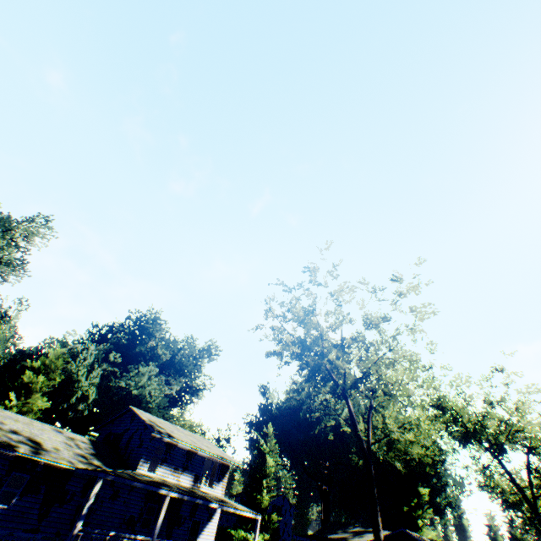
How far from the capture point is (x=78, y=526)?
14.4m

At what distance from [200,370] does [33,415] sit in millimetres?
22378

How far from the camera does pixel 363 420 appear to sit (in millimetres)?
64125

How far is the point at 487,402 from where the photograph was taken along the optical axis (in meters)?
36.9

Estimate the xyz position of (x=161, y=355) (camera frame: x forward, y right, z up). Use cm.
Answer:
(4462, -1806, -1402)

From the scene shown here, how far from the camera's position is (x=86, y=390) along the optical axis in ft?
116

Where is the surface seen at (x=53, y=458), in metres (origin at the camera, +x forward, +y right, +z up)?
(17.38, -13.93, -12.08)

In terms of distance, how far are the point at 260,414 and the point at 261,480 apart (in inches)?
1083

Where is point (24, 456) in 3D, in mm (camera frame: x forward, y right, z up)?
(17094, -15571, -11725)

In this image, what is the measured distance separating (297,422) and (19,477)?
188ft

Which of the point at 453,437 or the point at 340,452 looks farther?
the point at 340,452

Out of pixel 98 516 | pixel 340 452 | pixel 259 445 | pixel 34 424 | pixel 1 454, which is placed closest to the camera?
pixel 1 454

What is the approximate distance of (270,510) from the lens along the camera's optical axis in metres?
59.9

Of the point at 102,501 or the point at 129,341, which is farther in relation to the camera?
the point at 129,341

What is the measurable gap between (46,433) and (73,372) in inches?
687

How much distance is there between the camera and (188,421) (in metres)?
57.2

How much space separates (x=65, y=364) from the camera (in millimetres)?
33594

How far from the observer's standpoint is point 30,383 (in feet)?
101

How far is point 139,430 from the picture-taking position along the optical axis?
24.8 metres

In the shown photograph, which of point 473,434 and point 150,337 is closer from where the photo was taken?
point 473,434

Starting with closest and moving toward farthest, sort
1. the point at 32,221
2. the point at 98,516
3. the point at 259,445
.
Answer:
the point at 98,516 < the point at 32,221 < the point at 259,445

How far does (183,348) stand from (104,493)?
34.4 m

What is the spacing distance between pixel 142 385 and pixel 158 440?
14337 millimetres
